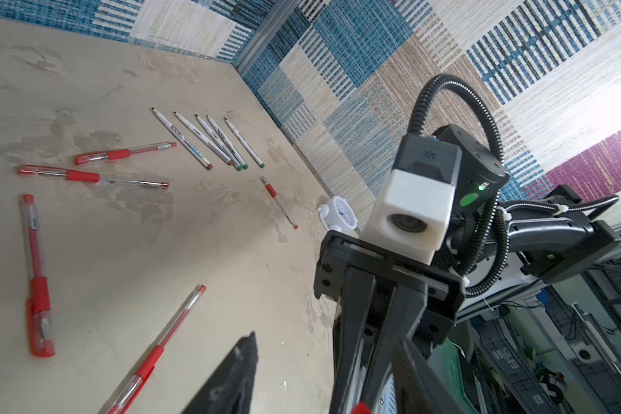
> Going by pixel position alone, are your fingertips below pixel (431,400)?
no
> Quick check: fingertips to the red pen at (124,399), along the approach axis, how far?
0.078 meters
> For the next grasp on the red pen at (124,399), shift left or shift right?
left
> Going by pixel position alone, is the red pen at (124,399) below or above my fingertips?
below
